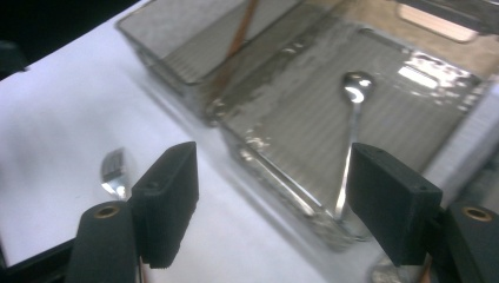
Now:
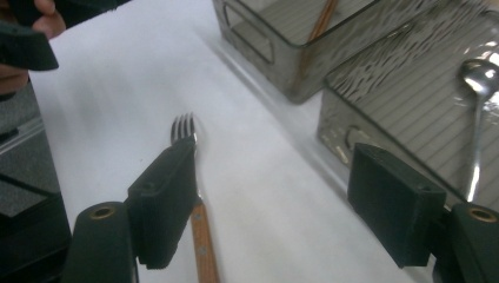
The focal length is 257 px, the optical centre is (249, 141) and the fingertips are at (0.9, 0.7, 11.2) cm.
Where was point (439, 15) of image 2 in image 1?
[321, 35]
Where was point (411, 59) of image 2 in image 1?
[305, 75]
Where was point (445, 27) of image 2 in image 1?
[329, 45]
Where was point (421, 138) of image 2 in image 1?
[311, 146]
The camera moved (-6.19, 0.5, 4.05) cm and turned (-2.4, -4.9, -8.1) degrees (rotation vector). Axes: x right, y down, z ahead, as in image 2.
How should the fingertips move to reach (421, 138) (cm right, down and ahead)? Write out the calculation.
Match in image 1: (311, 146)
Lens distortion: small
Without the rotation = (311, 146) rotated by (2.4, 4.9, 8.1) degrees = (334, 146)
Shift in x = 334 - 421 = -87 px
Pixels from centre = 334 - 249 = 85 px
Depth = (focal length * move right - pixels from centre * move ahead) / shift = (257 * (-6.19) - 85 * 4.05) / (-87) = (-1590.83 - 344.25) / (-87) = -1935.08 / (-87) = 22.2 cm
Right of the camera: about 15.1 cm
Down from the camera: about -0.3 cm
From the fingertips = (right, down, depth) - fingertips = (15.1, -0.3, 22.2) - (0.9, 0.7, 11.2) = (14.2, -1.0, 11.0) cm
Between the fingers? no
